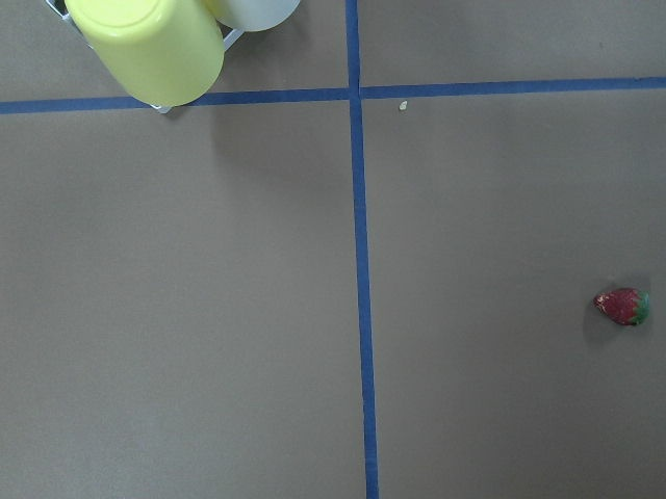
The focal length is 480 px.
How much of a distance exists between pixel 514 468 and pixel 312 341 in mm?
198

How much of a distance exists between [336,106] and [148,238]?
0.616ft

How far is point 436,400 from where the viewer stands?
1.309 feet

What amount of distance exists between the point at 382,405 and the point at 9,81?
1.325 ft

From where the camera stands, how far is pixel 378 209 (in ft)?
1.302

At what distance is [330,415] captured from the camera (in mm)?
398

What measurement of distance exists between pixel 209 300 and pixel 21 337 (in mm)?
157

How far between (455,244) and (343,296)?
101mm

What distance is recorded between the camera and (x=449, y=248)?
398mm

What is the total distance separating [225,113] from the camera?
39.5 centimetres

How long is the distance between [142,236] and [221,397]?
14.7cm

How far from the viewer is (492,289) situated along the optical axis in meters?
0.399

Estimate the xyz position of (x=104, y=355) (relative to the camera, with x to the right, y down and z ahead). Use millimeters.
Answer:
(-187, 84, 395)

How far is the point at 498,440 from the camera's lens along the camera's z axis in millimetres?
400

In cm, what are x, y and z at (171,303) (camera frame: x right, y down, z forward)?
(-13.3, 4.1, 39.5)

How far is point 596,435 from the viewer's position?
40.1 centimetres

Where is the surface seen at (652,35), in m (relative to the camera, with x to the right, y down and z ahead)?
(0.265, -0.180, 0.398)

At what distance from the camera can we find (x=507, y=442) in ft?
1.312
